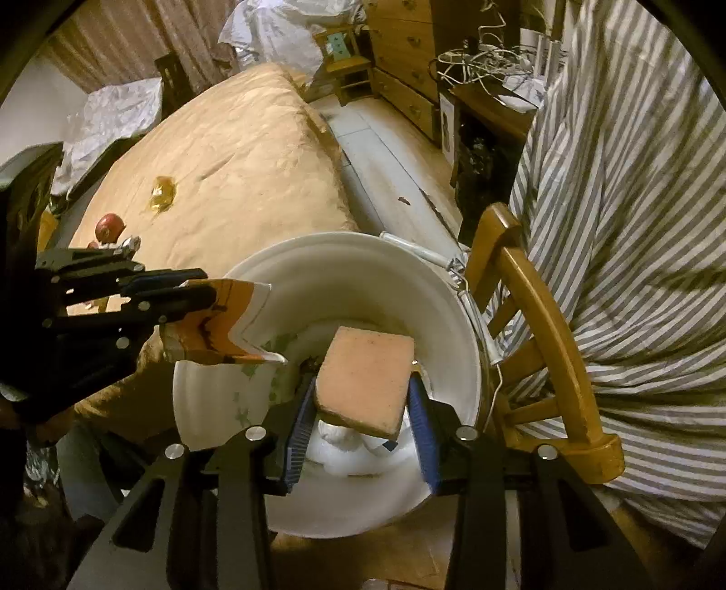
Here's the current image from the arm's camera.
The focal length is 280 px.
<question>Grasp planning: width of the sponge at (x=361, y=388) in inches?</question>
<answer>1.5 inches</answer>
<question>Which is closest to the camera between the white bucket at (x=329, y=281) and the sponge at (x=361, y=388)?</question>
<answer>the sponge</answer>
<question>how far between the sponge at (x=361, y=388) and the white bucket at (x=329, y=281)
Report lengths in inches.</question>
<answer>7.2 inches</answer>
